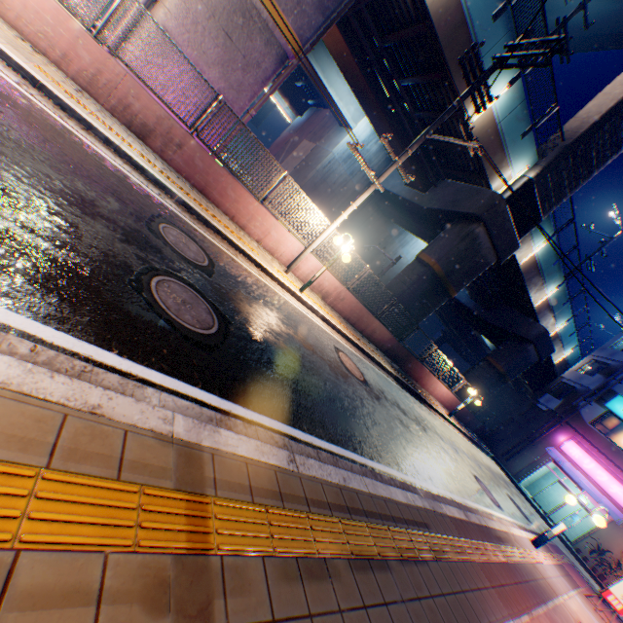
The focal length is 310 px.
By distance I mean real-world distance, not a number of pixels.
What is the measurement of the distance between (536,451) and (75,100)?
31968mm

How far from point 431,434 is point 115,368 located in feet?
37.7

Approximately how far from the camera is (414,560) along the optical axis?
355 cm

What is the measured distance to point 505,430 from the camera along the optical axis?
89.4ft

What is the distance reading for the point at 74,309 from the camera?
263 centimetres

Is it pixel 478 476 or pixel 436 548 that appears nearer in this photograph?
pixel 436 548

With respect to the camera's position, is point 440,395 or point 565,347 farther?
point 565,347

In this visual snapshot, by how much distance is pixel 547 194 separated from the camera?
15750 millimetres

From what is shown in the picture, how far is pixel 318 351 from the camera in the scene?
7.62 m

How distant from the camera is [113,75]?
7125 millimetres

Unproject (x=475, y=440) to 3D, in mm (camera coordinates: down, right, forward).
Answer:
(9006, 11453, 21750)

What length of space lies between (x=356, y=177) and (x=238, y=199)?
14.9m

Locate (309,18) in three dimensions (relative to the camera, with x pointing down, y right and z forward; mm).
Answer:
(-8378, -70, 8922)

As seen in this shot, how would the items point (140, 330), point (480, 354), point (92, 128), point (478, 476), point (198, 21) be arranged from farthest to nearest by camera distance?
point (480, 354) → point (478, 476) → point (198, 21) → point (92, 128) → point (140, 330)

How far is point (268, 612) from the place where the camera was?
1.83m

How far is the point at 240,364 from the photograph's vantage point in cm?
416

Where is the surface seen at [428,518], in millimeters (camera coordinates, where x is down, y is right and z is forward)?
(3183, 1805, 4793)

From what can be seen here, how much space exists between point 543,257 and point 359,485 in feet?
71.2

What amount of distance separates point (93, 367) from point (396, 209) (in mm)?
21790

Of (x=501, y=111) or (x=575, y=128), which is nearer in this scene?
(x=501, y=111)

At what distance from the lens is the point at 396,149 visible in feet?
55.1

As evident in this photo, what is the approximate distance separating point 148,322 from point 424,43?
586 inches

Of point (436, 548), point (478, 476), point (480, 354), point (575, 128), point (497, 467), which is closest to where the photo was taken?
point (436, 548)
